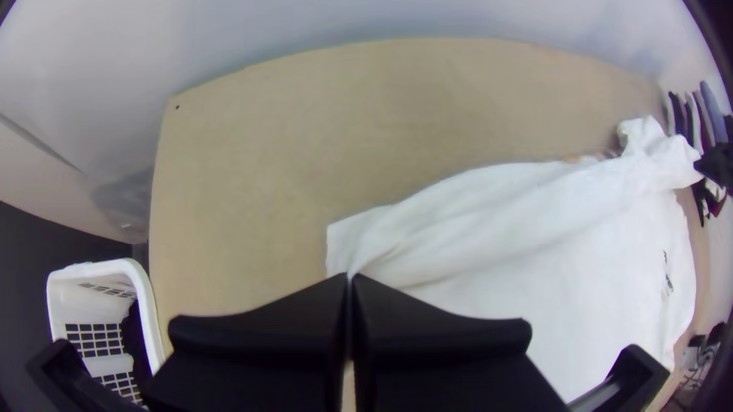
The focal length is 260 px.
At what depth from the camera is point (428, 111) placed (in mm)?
249

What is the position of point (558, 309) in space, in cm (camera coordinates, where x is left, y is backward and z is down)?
(-20.7, -18.4, 9.7)

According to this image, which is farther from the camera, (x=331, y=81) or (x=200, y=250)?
(x=331, y=81)

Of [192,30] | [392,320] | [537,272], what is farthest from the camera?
[192,30]

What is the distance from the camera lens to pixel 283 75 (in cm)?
28.0

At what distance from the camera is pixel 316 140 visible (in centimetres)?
25.1

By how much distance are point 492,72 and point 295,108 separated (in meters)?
0.24

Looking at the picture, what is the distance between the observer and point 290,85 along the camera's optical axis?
0.900 feet

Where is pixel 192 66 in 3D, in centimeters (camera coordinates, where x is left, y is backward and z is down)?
(21.8, -28.1, -20.3)

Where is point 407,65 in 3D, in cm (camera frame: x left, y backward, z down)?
(-6.9, -26.8, -17.0)

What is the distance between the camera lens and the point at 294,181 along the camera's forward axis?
242mm

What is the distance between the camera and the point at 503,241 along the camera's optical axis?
0.671 ft

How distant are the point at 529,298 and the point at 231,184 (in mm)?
312

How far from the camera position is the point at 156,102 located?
1.030ft

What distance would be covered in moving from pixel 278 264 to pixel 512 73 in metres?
0.35

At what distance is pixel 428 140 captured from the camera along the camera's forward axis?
0.24 meters

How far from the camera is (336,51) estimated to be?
28.4cm

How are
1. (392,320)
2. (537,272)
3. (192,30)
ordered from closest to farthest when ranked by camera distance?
(392,320), (537,272), (192,30)

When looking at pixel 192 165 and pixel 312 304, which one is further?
pixel 192 165

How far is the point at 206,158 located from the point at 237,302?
16.0cm

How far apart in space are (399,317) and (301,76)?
29.4cm

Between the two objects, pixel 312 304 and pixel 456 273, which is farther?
pixel 456 273

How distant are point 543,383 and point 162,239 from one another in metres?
0.32
